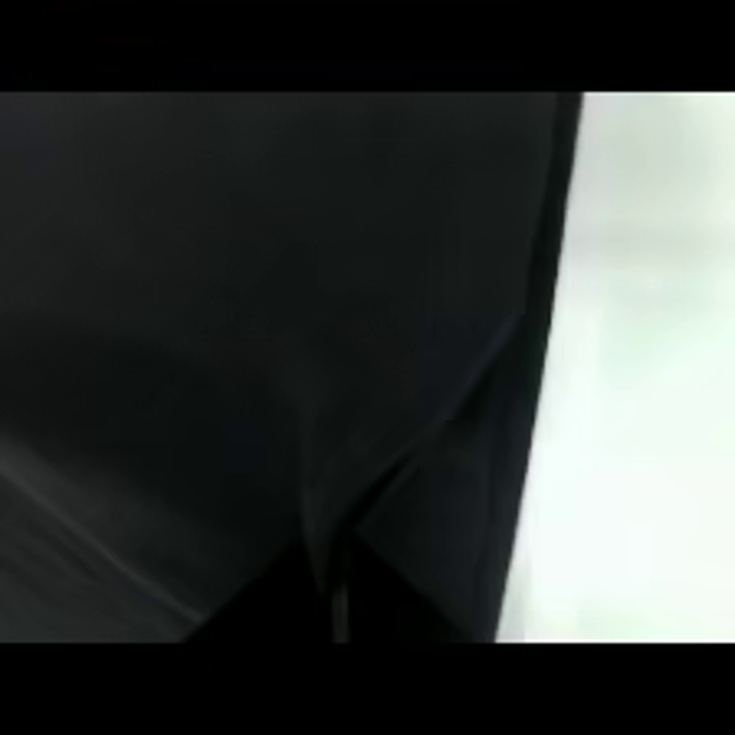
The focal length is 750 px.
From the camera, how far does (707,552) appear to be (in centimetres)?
18.4

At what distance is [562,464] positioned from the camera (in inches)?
7.68

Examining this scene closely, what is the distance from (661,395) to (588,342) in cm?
2.0

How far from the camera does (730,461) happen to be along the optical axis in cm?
17.3

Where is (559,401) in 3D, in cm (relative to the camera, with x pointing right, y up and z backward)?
(6.0, 0.2, -18.9)

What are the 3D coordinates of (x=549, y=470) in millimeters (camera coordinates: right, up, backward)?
(60, -16, -197)

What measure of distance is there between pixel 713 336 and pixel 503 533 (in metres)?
0.077

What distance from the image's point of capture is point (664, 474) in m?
0.182

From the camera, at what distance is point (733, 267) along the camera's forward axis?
0.158 meters

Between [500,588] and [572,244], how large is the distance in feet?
0.331

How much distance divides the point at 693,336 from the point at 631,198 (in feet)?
0.110

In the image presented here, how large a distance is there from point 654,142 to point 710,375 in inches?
2.06

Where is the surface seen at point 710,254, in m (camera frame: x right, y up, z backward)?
(0.082, 0.032, -0.159)

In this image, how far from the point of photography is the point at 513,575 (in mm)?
214

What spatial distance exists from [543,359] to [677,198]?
47mm

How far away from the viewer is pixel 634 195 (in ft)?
0.533

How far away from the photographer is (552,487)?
199 mm

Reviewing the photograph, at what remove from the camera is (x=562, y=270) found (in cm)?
17.6
